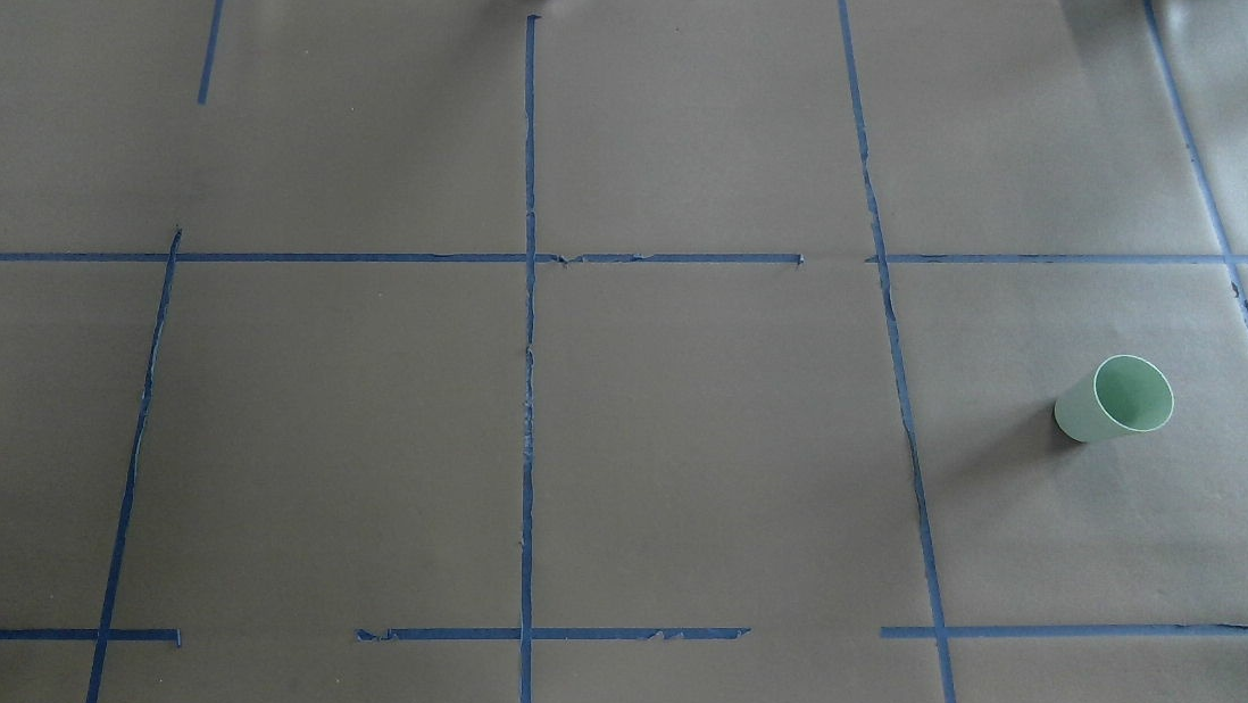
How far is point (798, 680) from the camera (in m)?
0.74
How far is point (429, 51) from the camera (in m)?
0.99
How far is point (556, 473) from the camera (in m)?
0.81
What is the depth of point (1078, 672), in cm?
74.9
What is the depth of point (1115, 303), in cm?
88.6
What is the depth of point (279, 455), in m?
0.82
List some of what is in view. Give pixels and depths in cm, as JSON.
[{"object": "green plastic cup", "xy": [1124, 395], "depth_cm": 80.6}]
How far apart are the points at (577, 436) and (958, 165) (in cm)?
56.3
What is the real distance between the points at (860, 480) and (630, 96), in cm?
52.4
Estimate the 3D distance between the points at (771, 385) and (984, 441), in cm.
22.4
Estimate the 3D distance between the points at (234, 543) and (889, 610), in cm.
64.1
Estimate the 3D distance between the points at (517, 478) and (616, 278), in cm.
25.1
